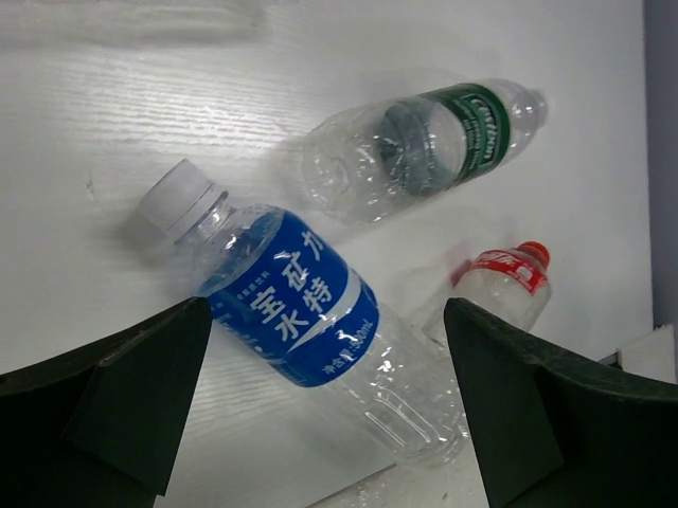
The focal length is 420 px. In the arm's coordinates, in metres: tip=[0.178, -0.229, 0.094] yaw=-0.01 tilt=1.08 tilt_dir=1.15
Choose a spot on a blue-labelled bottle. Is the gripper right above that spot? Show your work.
Blue-labelled bottle: pixel (279, 286)
Spot straight below the gripper: (288, 302)
Gap right in the image ≈ -0.004 m
Gap up in the image ≈ 0.006 m
Image right, in the arm's axes = (cos(yaw), sin(yaw)) = (cos(-0.01), sin(-0.01)) = (1.000, -0.010)
Image up, in the arm's axes = (-sin(yaw), cos(yaw)) = (0.010, 1.000)
Move = gap right · image right + gap up · image up = -0.004 · (1.000, -0.010) + 0.006 · (0.010, 1.000) = (-0.004, 0.006) m
New position = tip + move = (0.178, -0.229) + (-0.004, 0.006) = (0.174, -0.223) m
Length of the move = √((-0.004)² + 0.006²) = 0.007 m
Lined up (within 0.02 m)? 0.007 < 0.02, so yes
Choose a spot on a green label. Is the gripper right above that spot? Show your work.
Green label: pixel (474, 105)
Spot straight below the gripper: (288, 302)
Gap right in the image ≈ 0.120 m
Gap up in the image ≈ 0.112 m
Image right, in the arm's axes = (cos(yaw), sin(yaw)) = (cos(-0.01), sin(-0.01)) = (1.000, -0.010)
Image up, in the arm's axes = (-sin(yaw), cos(yaw)) = (0.010, 1.000)
Move = gap right · image right + gap up · image up = 0.120 · (1.000, -0.010) + 0.112 · (0.010, 1.000) = (0.121, 0.111) m
New position = tip + move = (0.178, -0.229) + (0.121, 0.111) = (0.299, -0.118) m
Length of the move = √(0.121² + 0.111²) = 0.164 m
Lined up (within 0.02 m)? 0.164 ≥ 0.02, so no
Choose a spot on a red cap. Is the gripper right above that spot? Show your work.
Red cap: pixel (533, 249)
Spot straight below the gripper: (288, 302)
Gap right in the image ≈ 0.253 m
Gap up in the image ≈ 0.035 m
Image right, in the arm's axes = (cos(yaw), sin(yaw)) = (cos(-0.01), sin(-0.01)) = (1.000, -0.010)
Image up, in the arm's axes = (-sin(yaw), cos(yaw)) = (0.010, 1.000)
Move = gap right · image right + gap up · image up = 0.253 · (1.000, -0.010) + 0.035 · (0.010, 1.000) = (0.253, 0.032) m
New position = tip + move = (0.178, -0.229) + (0.253, 0.032) = (0.431, -0.197) m
Length of the move = √(0.253² + 0.032²) = 0.255 m
Lined up (within 0.02 m)? 0.255 ≥ 0.02, so no
